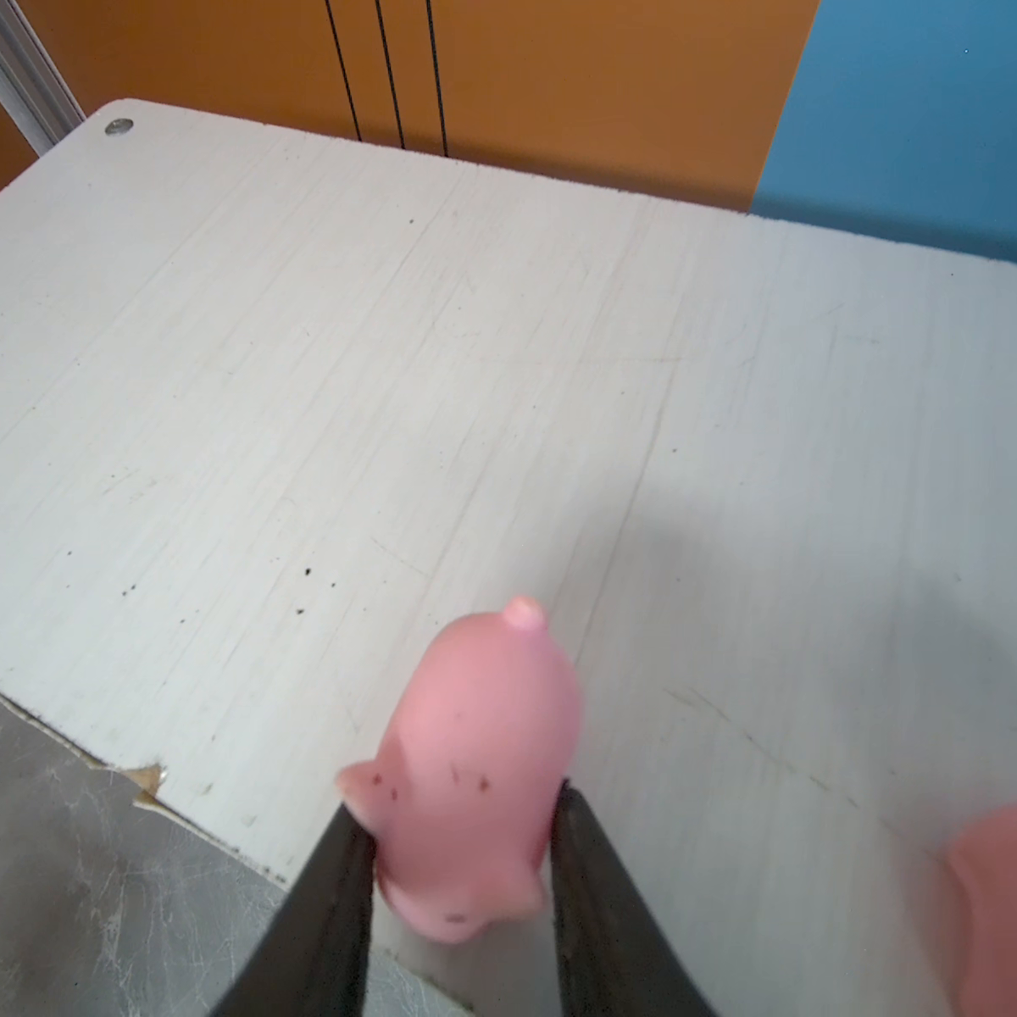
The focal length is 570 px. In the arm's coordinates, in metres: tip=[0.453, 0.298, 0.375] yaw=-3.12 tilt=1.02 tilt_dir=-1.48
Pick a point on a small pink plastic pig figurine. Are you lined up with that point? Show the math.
Small pink plastic pig figurine: at (455, 792)
Where the gripper would land if lowered straight down: (455, 818)
Gap right in the picture ≈ 0.001 m
Gap up in the picture ≈ 0.003 m
Picture right, in the arm's axes = (cos(yaw), sin(yaw)) = (cos(-3.12), sin(-3.12)) = (-1.000, -0.022)
Picture up, in the arm's axes = (-sin(yaw), cos(yaw)) = (0.022, -1.000)
Move = gap right × picture right + gap up × picture up = 0.001 × (-1.000, -0.022) + 0.003 × (0.022, -1.000) = (-0.001, -0.003) m
Target = tip + move = (0.453, 0.298) + (-0.001, -0.003) = (0.452, 0.295) m
Length of the move = √((-0.001)² + (-0.003)²) = 0.003 m
Lined up (within 0.02 m)? 0.003 < 0.02, so yes
